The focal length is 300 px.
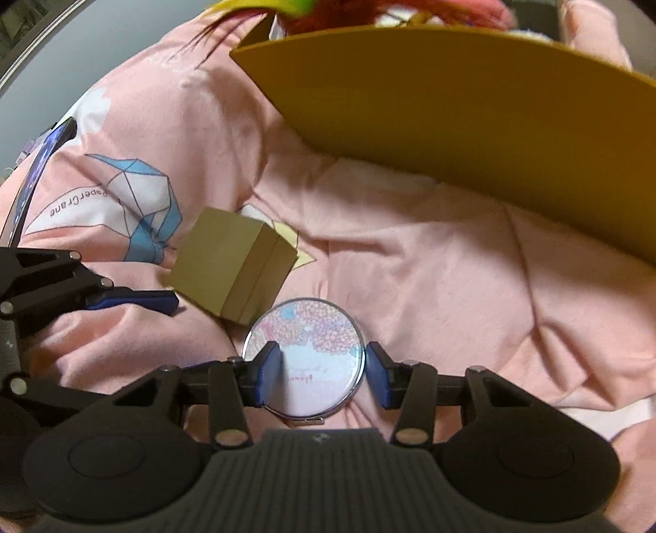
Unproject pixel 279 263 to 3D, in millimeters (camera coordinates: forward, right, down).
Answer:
(188, -26, -7)

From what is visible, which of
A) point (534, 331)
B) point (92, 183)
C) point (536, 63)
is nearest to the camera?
point (536, 63)

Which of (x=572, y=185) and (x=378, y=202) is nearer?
(x=572, y=185)

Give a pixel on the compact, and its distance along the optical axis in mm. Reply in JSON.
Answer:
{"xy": [311, 352], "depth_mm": 158}

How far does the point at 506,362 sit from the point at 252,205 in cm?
19.8

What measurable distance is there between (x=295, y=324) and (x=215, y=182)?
0.12 metres

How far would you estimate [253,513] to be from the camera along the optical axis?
35mm

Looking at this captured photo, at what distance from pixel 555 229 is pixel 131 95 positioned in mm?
291

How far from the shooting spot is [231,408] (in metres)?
0.07

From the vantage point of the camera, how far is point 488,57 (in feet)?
0.26

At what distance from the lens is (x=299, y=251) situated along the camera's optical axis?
20.4cm

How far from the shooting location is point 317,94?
6.13 inches

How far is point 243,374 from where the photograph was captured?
103 mm

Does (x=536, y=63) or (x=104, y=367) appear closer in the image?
(x=536, y=63)

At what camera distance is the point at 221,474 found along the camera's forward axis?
4.3cm

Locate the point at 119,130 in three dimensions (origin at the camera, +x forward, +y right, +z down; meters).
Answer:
(0.161, -0.141, -0.100)

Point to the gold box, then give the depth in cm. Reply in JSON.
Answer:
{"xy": [233, 267], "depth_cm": 16.5}

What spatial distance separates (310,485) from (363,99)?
0.539ft

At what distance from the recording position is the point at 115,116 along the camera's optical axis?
15.8 centimetres
